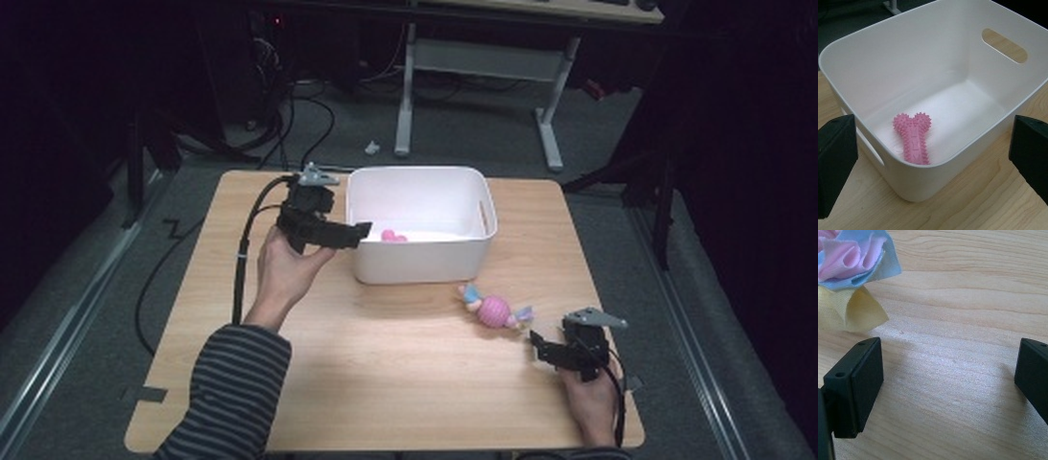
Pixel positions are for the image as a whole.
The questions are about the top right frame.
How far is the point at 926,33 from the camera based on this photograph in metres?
0.320

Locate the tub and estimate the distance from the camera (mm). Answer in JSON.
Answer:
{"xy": [869, 67], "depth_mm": 278}

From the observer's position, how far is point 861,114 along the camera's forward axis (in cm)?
31.2

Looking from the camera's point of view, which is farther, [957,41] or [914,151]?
[957,41]

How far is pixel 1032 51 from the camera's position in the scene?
0.996ft

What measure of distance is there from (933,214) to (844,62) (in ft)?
0.728

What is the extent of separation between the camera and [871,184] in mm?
279

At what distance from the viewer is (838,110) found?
1.119 ft

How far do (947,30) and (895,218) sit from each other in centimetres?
29.4

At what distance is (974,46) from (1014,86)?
9.6cm

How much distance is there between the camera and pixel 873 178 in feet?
0.930

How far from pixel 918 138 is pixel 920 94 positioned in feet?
0.353

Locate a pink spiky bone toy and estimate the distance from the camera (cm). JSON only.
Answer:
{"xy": [916, 138], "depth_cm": 29.3}

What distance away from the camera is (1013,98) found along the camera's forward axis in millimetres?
360

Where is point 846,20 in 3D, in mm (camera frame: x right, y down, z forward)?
(-676, -736, 1560)

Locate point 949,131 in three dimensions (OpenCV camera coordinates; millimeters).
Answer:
(26, 27, 343)

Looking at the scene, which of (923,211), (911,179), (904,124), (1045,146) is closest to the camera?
(1045,146)

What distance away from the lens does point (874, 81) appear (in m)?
0.300

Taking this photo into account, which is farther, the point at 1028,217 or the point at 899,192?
the point at 1028,217
